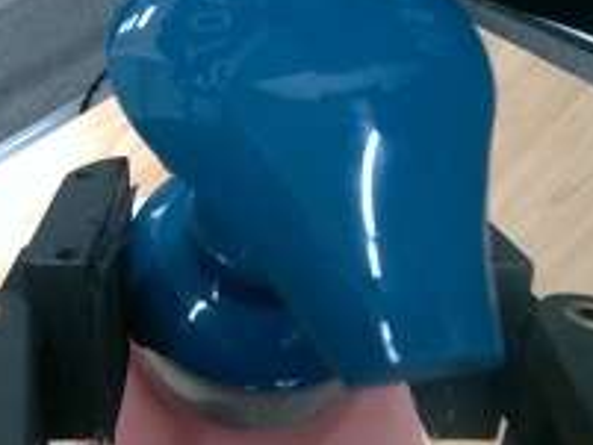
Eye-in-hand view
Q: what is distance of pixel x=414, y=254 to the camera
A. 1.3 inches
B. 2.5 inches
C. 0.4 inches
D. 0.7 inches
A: B
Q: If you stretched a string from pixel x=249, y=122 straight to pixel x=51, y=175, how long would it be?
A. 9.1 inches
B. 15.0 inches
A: B
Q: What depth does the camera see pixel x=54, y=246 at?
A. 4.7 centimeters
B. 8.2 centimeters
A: B
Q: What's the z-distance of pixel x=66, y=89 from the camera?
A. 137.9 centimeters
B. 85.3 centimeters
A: A
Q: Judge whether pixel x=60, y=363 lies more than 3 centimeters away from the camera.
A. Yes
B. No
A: A
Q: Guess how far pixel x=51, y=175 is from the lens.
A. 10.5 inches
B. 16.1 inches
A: B
